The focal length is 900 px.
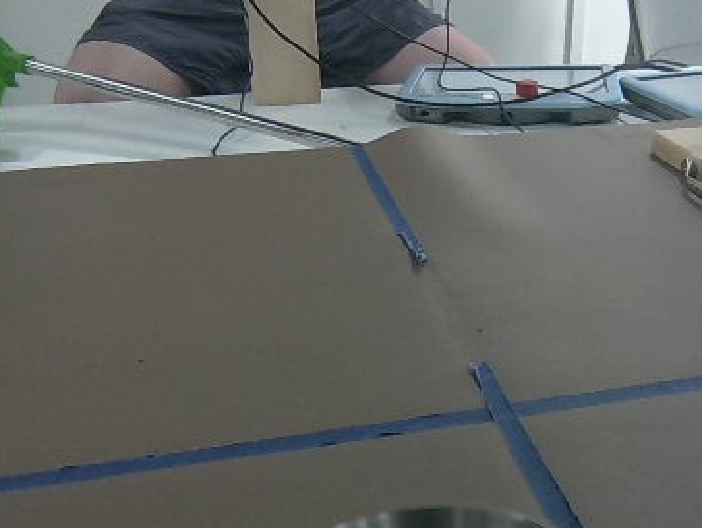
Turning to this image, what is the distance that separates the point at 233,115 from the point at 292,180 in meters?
0.42

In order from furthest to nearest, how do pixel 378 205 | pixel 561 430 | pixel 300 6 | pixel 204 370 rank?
pixel 300 6 > pixel 378 205 > pixel 204 370 > pixel 561 430

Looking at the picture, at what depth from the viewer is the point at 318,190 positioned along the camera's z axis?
0.62m

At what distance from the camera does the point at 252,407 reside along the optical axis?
36.9 centimetres

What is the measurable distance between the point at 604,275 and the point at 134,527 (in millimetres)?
276

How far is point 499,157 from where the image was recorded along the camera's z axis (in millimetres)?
672

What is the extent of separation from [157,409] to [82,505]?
0.06 metres

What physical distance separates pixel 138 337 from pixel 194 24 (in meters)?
1.16

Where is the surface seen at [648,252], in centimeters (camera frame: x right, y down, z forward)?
(16.7, -0.7, 49.2)

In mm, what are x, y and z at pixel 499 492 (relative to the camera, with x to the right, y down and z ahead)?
(52, 80, 306)

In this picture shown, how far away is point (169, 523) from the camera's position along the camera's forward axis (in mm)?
305

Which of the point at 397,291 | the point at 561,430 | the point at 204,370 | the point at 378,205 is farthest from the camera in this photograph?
the point at 378,205

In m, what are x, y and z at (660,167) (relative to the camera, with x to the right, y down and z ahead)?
(0.222, -0.070, 0.634)

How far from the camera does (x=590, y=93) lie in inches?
46.21

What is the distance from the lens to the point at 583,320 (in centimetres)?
42.3

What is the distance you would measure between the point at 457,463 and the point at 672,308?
166mm

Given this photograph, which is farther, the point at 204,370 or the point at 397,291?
the point at 397,291

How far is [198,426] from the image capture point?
36.0cm

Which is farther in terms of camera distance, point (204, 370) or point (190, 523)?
point (204, 370)

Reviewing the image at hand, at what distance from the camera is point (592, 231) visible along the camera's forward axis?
0.53 meters

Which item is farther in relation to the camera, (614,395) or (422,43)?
(422,43)

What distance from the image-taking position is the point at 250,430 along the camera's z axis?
35.4 centimetres

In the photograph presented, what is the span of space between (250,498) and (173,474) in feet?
0.11
